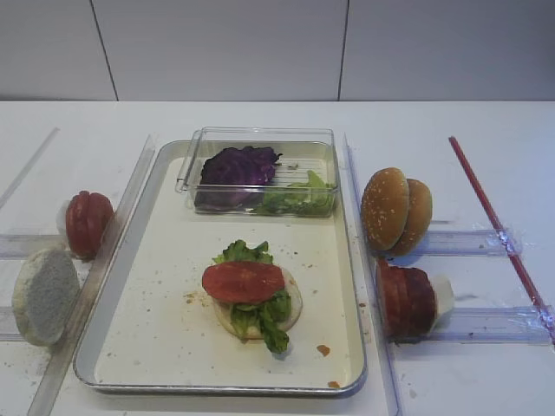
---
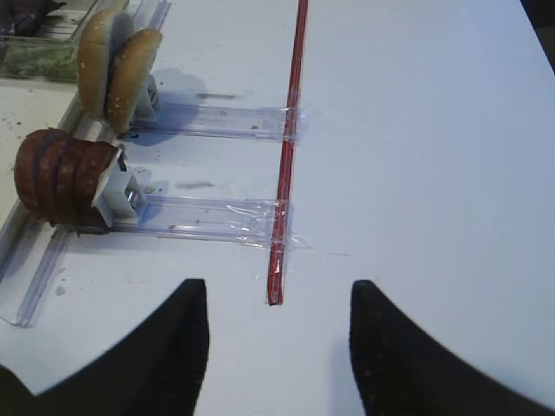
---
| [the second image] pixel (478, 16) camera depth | 0.497 m |
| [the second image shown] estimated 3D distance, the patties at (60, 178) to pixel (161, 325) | 0.233 m |
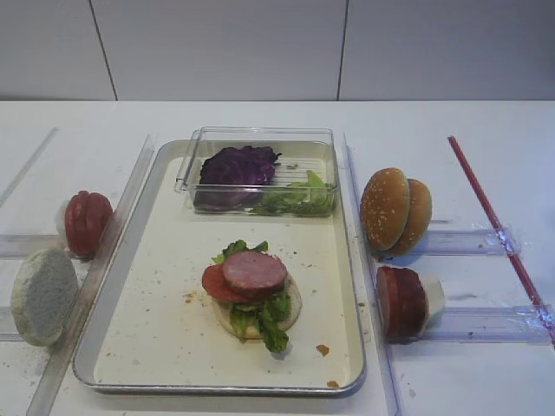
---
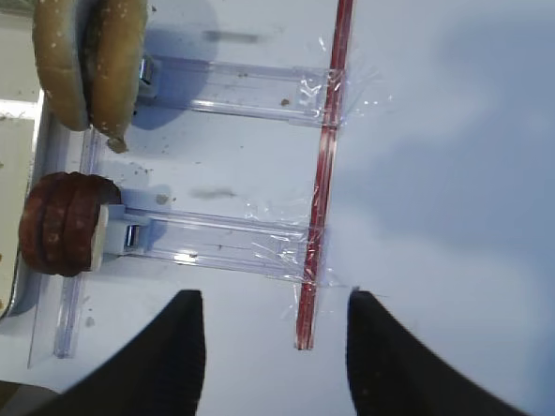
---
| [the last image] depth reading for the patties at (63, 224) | 0.267 m |
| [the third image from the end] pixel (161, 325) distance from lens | 0.090 m |
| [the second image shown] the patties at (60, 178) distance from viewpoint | 0.285 m |
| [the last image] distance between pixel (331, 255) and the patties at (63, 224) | 0.169 m |
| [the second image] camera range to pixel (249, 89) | 0.425 m |
